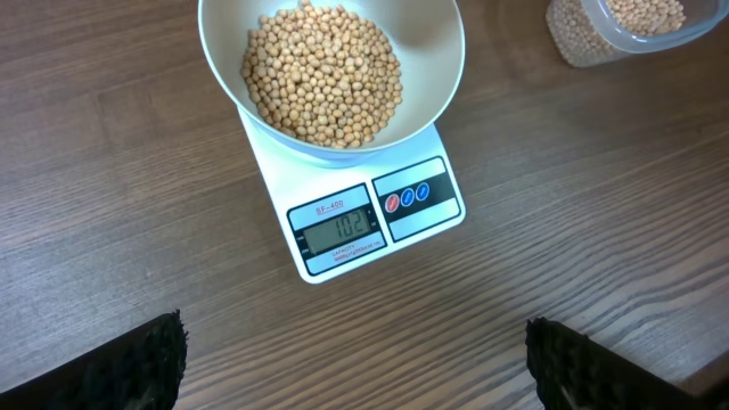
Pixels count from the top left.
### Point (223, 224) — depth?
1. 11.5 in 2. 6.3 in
1

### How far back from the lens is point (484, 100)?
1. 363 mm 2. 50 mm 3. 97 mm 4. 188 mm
1

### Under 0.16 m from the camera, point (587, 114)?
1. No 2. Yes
1

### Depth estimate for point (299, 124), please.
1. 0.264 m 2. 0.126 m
1

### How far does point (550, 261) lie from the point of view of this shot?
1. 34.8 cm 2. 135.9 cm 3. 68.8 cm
1

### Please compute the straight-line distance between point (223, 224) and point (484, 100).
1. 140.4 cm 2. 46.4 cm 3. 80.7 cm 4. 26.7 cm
4

